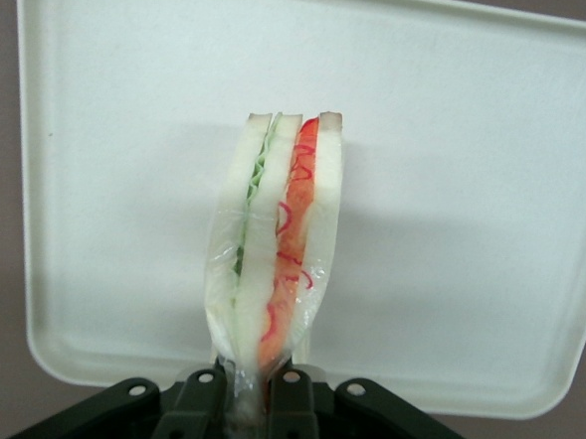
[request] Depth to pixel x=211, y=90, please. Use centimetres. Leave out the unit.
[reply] 23
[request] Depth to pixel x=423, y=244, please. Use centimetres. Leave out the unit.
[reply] 26
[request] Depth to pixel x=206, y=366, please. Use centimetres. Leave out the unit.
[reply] 12
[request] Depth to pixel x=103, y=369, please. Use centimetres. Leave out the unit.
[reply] 26
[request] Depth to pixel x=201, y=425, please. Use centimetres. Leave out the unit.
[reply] 9
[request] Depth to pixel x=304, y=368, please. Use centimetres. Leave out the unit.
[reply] 13
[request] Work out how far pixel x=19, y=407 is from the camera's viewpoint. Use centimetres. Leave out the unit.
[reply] 27
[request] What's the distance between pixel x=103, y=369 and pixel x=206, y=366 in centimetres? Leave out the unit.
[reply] 18
